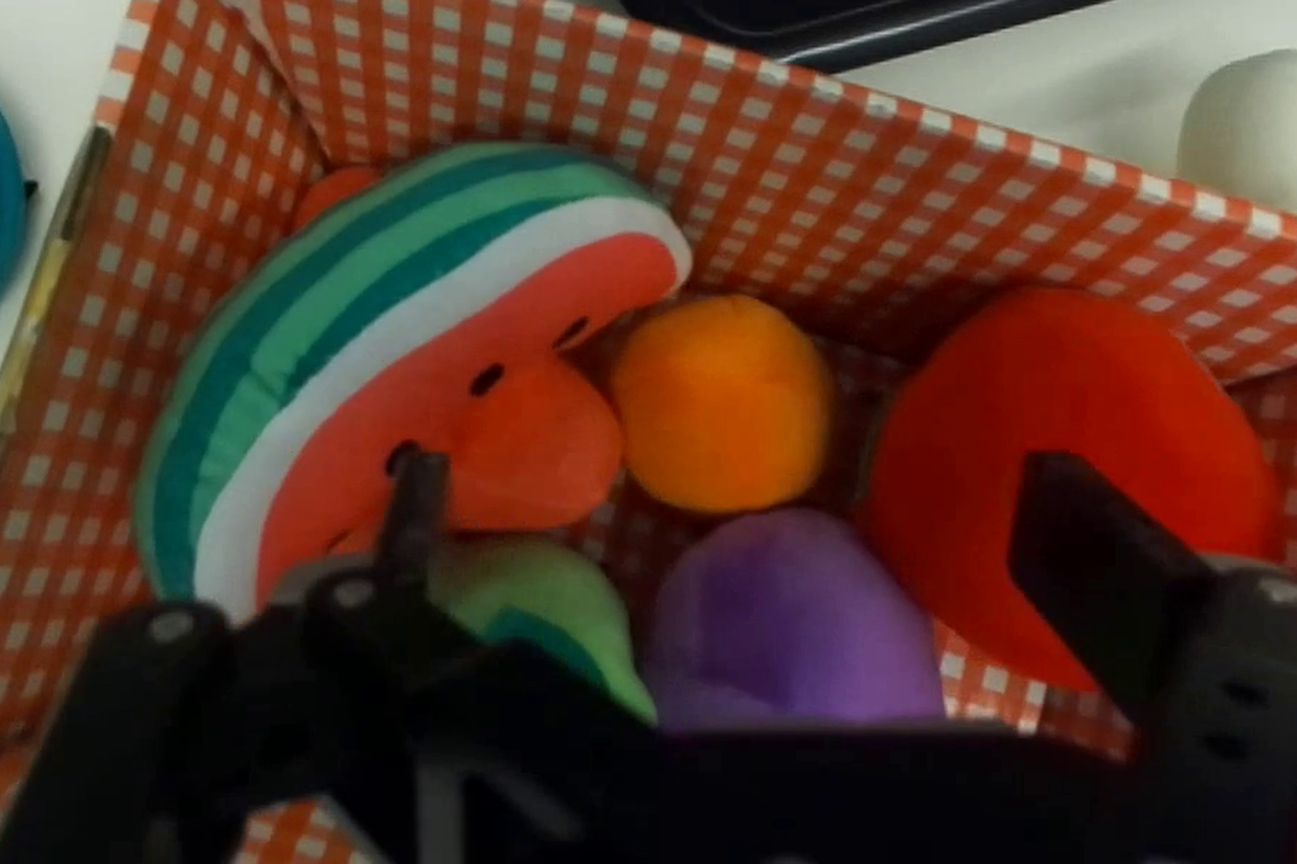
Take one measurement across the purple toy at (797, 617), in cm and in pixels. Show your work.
True size ≈ 5.8 cm
Opposite edges: (650, 622), (926, 614)
Size in the image = sqrt((926 - 650)^2 + (622 - 614)^2) = 276 px
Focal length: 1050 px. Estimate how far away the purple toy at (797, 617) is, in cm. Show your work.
Depth = focal length * true size / size in the image = 1050 * 5.8 / 276 = 22.1 cm
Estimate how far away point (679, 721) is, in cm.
21.2
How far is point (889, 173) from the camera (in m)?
0.211
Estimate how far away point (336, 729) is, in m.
0.116
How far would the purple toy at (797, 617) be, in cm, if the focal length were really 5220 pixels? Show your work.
Depth = focal length * true size / size in the image = 5220 * 5.8 / 276 = 109.7 cm
